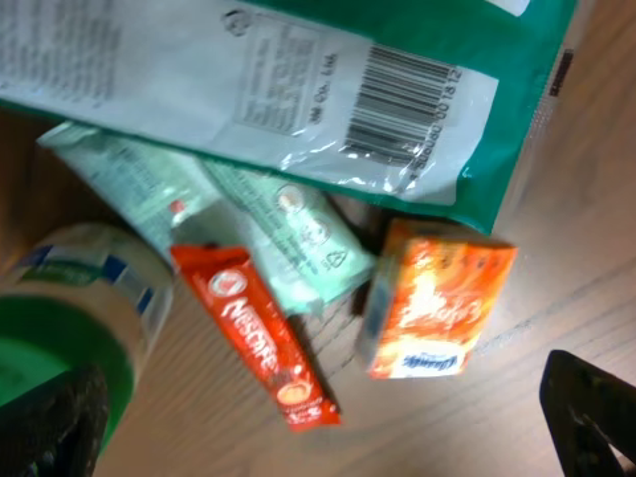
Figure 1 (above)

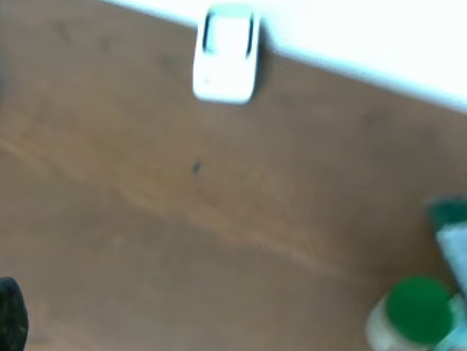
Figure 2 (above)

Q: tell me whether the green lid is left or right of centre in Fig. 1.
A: Left
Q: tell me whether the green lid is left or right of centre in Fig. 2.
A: Right
